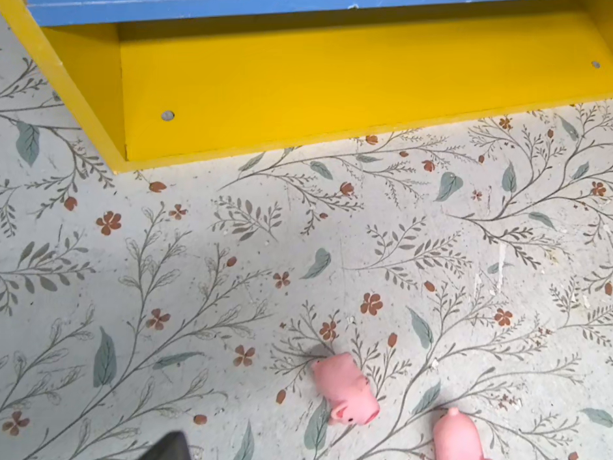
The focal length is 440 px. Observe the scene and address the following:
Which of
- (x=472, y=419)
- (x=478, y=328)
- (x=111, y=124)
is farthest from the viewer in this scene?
(x=111, y=124)

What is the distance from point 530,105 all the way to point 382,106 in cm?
15.2

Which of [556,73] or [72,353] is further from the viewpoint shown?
[556,73]

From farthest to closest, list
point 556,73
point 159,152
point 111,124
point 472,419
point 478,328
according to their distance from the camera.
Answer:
point 556,73, point 159,152, point 111,124, point 478,328, point 472,419

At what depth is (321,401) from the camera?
0.306 meters

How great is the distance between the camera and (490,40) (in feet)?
1.380

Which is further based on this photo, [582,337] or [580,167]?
[580,167]

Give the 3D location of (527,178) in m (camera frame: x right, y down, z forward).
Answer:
(0.203, -0.044, 0.370)

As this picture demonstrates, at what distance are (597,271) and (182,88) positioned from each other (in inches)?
14.94

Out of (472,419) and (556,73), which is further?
(556,73)

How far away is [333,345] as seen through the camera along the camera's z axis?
1.048ft

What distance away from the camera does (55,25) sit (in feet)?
0.896

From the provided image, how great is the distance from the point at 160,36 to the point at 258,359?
10.74 inches

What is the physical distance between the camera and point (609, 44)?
0.419 meters

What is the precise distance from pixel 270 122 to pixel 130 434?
0.227m

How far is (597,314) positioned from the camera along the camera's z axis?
32.0cm

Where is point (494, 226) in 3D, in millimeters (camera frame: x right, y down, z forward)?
(161, -2, 352)

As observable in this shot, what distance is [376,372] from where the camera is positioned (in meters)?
0.311

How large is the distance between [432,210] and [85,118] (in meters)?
0.252

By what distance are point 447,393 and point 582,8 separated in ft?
1.428

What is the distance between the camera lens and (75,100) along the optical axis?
303 millimetres

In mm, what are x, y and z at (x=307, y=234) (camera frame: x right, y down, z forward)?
(4, 3, 353)

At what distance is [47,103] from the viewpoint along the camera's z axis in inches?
15.71
